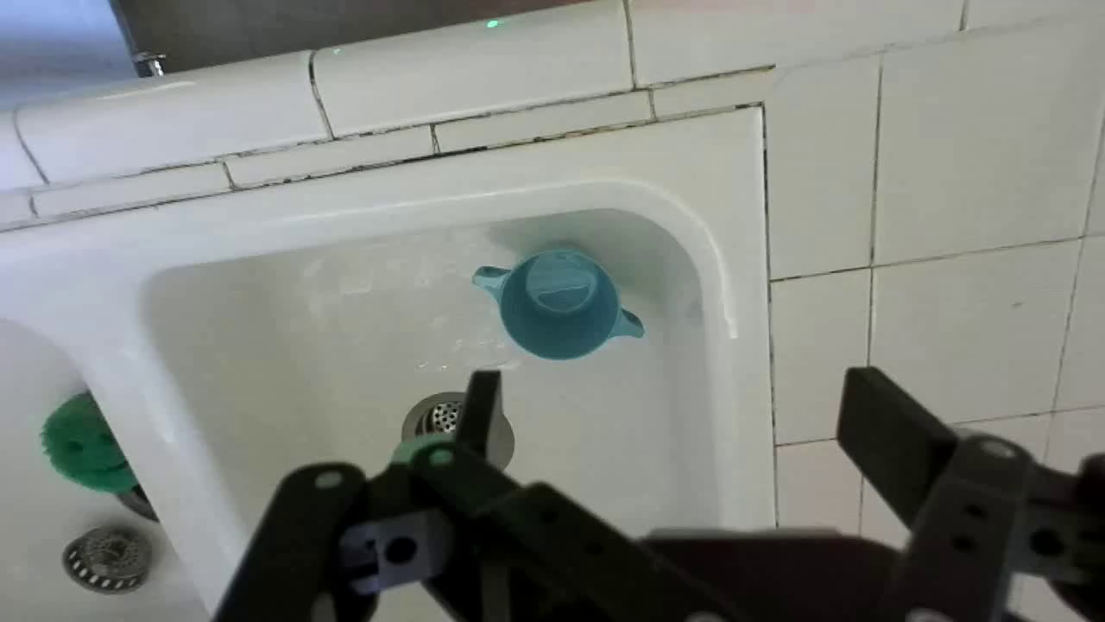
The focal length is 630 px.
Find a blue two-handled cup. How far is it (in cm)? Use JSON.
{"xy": [560, 320], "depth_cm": 54.9}
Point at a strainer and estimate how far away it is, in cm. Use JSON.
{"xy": [104, 560], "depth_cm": 66.6}
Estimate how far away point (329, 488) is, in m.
0.10
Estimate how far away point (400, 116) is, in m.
0.32
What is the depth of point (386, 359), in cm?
60.3
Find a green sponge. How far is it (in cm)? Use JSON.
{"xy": [86, 445], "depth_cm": 60.0}
